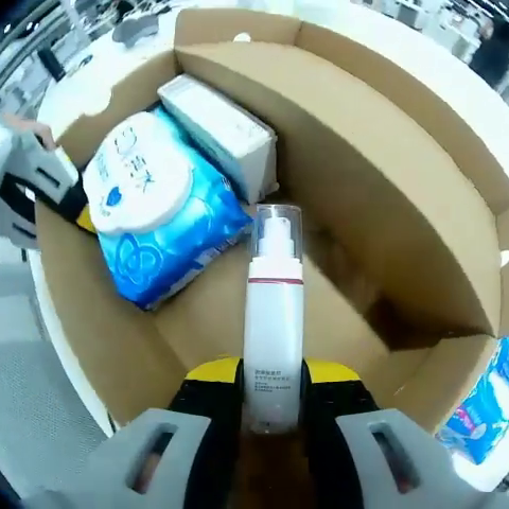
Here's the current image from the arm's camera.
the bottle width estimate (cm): 2.7
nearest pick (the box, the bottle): box
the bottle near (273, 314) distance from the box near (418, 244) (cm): 7.2
